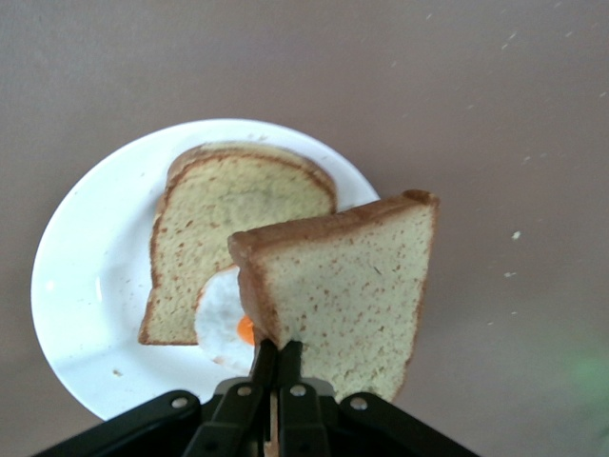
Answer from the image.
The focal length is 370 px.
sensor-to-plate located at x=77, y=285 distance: 0.21 meters.
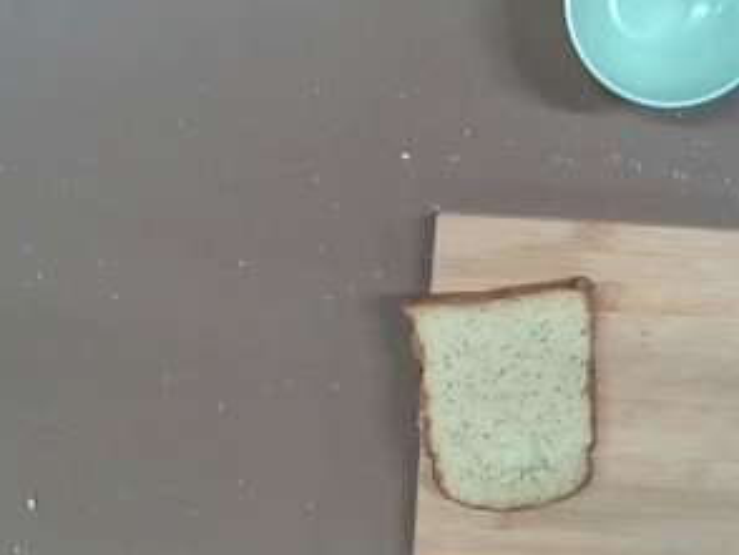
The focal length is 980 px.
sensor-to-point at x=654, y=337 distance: 0.60 meters.
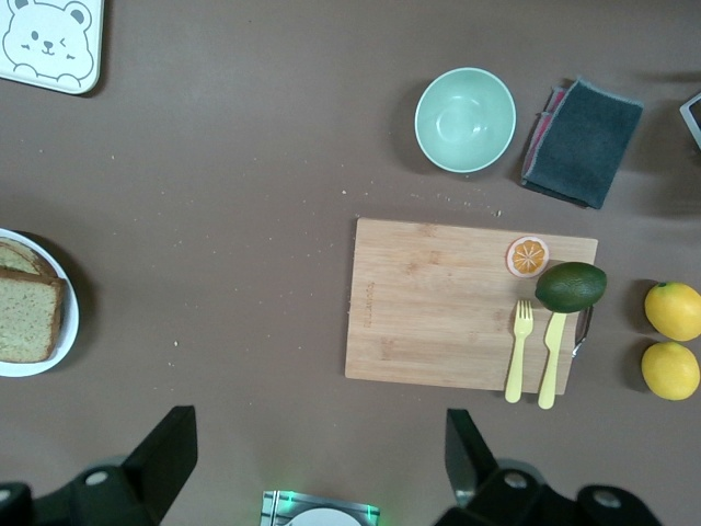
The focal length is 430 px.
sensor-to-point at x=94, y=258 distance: 0.61 meters.
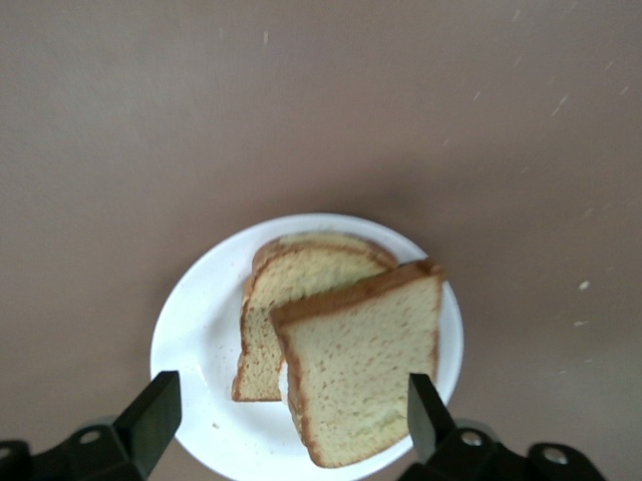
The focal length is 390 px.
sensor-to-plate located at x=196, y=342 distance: 0.27 meters.
